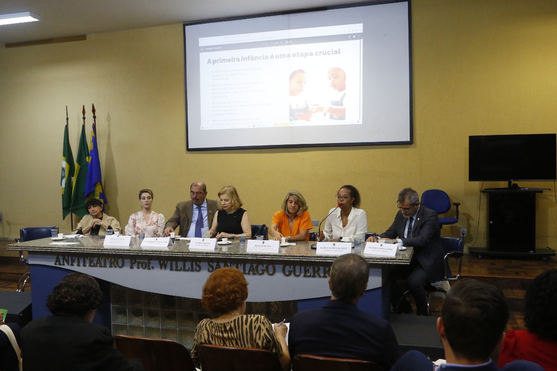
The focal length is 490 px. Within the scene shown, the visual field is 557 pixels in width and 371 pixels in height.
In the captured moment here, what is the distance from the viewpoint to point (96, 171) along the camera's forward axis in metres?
7.60

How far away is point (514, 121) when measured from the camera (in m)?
6.02

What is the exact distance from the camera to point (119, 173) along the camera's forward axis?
7.82 metres

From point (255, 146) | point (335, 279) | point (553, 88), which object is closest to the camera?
point (335, 279)

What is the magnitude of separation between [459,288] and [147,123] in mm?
6928

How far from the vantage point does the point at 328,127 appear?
21.8 ft

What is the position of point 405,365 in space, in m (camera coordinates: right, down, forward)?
(0.37, 0.52, 1.41)

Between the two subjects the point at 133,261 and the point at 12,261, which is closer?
the point at 133,261

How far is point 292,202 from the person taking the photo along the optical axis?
4320 mm

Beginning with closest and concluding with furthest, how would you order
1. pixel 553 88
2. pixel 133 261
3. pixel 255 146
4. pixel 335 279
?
pixel 335 279 → pixel 133 261 → pixel 553 88 → pixel 255 146

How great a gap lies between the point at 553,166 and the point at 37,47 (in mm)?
7804

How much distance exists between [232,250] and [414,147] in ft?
12.1

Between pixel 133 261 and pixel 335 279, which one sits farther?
pixel 133 261

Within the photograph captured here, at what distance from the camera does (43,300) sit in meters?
3.86

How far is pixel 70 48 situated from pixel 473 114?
618 cm

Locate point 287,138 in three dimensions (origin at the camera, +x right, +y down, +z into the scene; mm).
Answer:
(130, -650, 6842)

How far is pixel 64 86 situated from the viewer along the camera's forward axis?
8044 millimetres

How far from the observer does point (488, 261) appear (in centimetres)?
562

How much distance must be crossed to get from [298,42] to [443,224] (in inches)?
120

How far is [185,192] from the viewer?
7.48m

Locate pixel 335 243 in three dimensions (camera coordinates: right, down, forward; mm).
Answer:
(379, 387, 3287)

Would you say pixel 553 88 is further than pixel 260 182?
No

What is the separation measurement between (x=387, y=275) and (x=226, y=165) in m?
4.37
